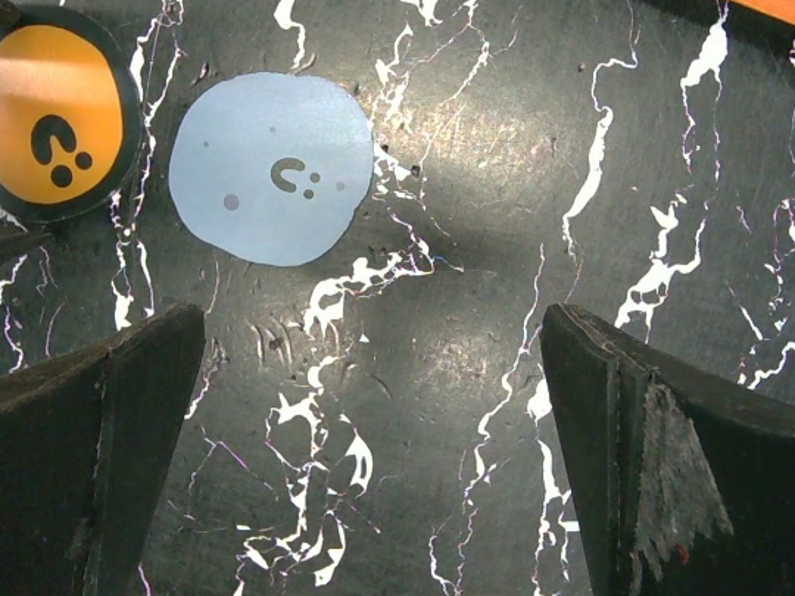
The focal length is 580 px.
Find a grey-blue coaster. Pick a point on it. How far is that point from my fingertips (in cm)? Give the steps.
Where the fingertips would meet: at (371, 313), depth: about 14.9 cm
Grey-blue coaster: at (273, 150), depth: about 24.7 cm
Forward = object depth - fingertip depth = 24.7 - 14.9 = 9.8 cm
Right of the fingertips: about -4.7 cm
Down from the fingertips: about -5.8 cm
Distance = sqrt(forward^2 + right^2 + down^2) = sqrt(9.8^2 + (-4.7)^2 + (-5.8)^2) = 12.3 cm
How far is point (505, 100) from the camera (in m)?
0.244
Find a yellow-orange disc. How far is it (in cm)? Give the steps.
Location: (46, 77)
Edge pixels: (47, 25), (47, 203)
Size in the image = 203 - 25 = 178 px
Physical size: about 7.5 cm
Distance = focal length * physical size / size in the image = 580 * 7.5 / 178 = 24.4 cm
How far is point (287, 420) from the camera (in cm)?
26.4
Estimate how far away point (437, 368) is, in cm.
25.9
